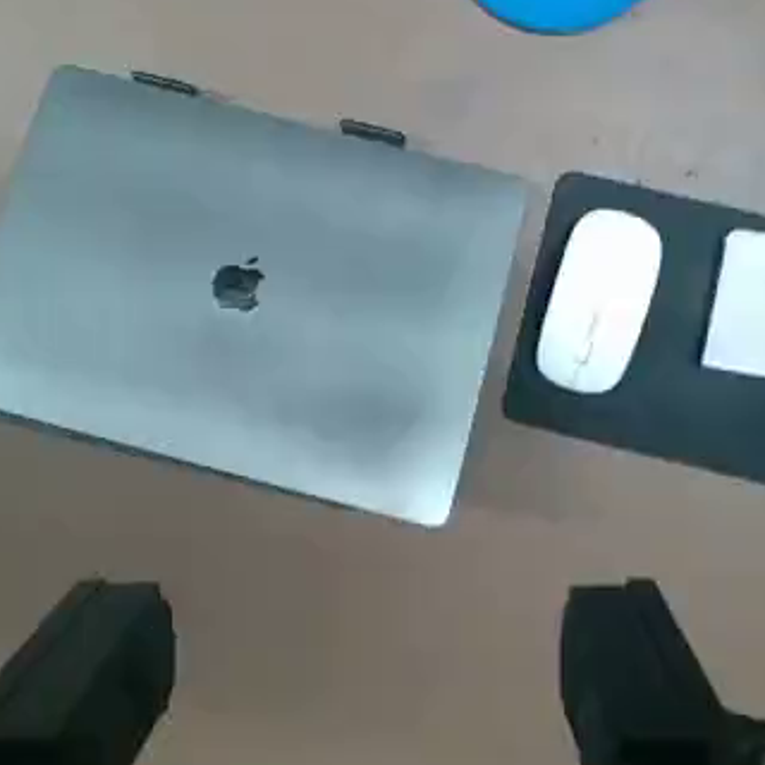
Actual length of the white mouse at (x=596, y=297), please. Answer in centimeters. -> around 11.1 centimeters
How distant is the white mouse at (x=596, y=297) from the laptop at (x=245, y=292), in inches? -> 8.2 inches or so.
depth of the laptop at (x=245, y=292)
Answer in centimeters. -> Depth: 53.9 centimeters.
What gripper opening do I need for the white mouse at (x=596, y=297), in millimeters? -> Just about 58 millimeters.
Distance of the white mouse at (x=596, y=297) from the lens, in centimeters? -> 55.2 centimeters from the camera.
